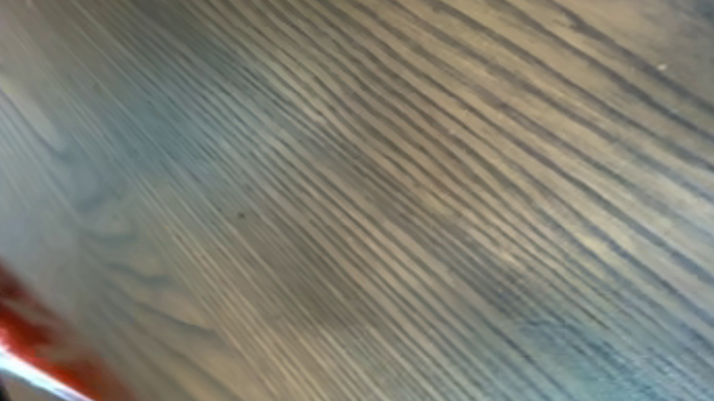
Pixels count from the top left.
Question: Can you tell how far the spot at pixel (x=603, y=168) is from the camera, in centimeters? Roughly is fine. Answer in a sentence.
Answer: The spot at pixel (x=603, y=168) sits 13 cm from the camera.

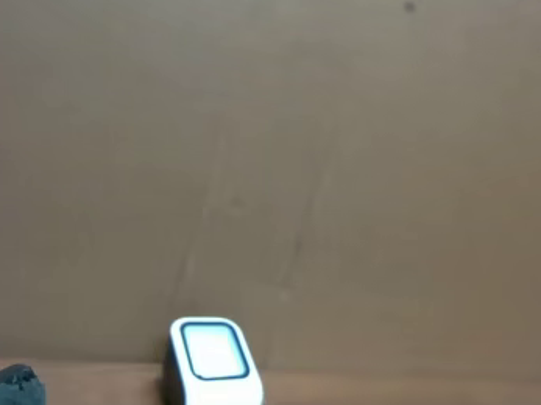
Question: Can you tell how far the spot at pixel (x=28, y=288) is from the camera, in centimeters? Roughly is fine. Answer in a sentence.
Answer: The spot at pixel (x=28, y=288) sits 60 cm from the camera.

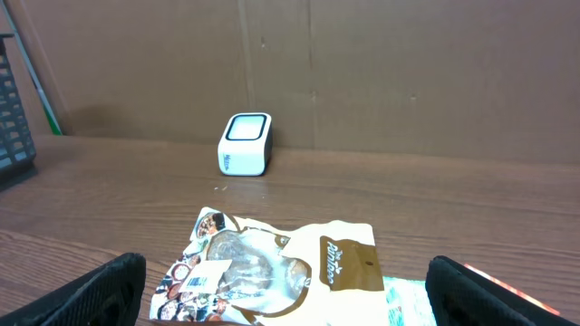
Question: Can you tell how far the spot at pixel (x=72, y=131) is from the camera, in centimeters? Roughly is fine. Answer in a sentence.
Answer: The spot at pixel (x=72, y=131) sits 92 cm from the camera.

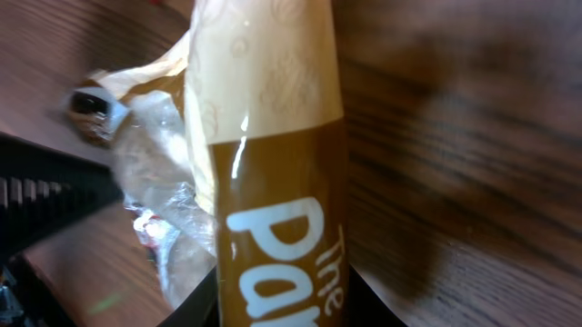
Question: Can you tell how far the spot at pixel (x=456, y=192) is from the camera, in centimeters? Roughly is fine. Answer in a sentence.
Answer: The spot at pixel (x=456, y=192) sits 10 cm from the camera.

